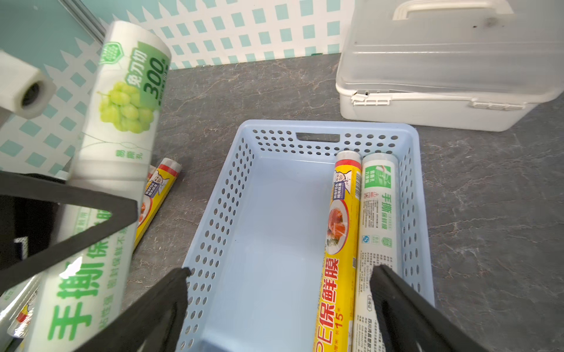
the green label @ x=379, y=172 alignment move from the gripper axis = Right: 13.7 centimetres, down: 3.5 centimetres
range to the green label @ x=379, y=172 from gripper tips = 22.8 centimetres
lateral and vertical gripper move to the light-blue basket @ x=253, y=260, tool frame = Left: 3.8 centimetres, down: 16.1 centimetres
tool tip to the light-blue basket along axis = 14.9 centimetres
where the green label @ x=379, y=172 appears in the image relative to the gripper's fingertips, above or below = Above
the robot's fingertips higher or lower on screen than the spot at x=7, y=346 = Higher
